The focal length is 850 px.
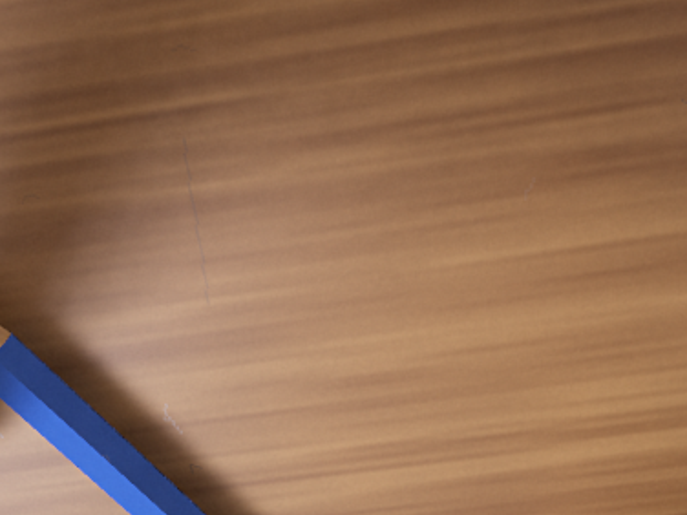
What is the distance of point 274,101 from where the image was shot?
0.310 ft

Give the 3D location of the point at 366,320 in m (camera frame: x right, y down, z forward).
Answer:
(0.003, 0.008, 0.105)

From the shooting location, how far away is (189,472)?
114 millimetres

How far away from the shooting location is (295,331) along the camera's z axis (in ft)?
0.347

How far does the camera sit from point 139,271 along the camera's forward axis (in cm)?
10.2

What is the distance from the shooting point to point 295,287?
0.103 meters

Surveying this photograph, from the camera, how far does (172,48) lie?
9.2 cm

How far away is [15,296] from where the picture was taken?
0.338ft

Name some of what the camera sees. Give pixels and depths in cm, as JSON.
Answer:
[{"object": "pencil", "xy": [147, 493], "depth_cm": 10.7}]

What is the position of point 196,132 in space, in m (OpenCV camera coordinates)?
(-0.017, -0.014, 0.096)

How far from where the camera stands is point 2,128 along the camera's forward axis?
9.5 cm
